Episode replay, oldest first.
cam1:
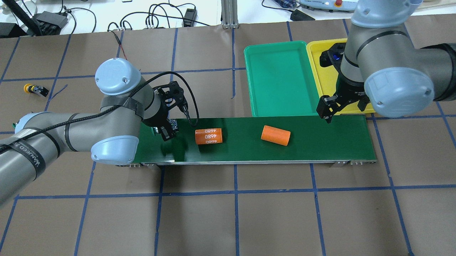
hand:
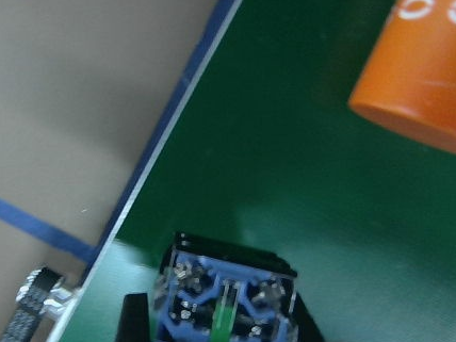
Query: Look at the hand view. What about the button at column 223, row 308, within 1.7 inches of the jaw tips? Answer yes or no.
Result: yes
